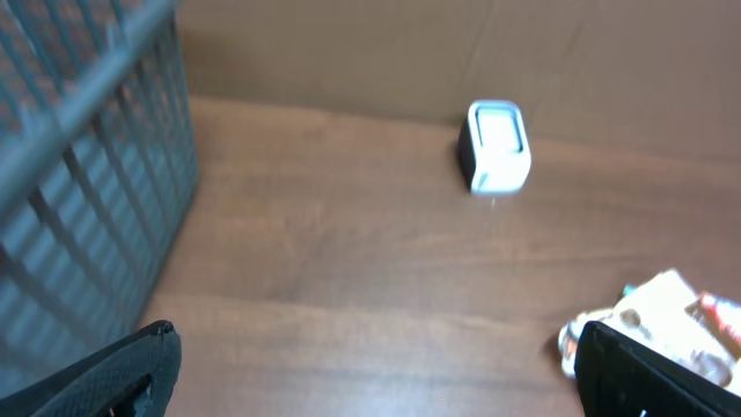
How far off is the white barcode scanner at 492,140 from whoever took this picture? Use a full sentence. The camera is separated from the white barcode scanner at 492,140 by 0.568 m.
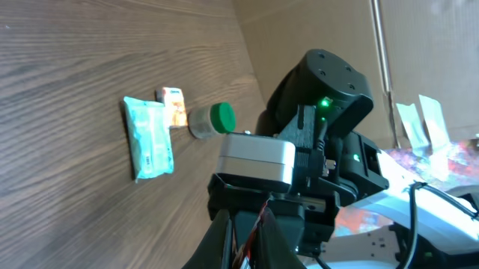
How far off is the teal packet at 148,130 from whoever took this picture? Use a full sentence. The camera is separated from the teal packet at 148,130 by 0.389 m.
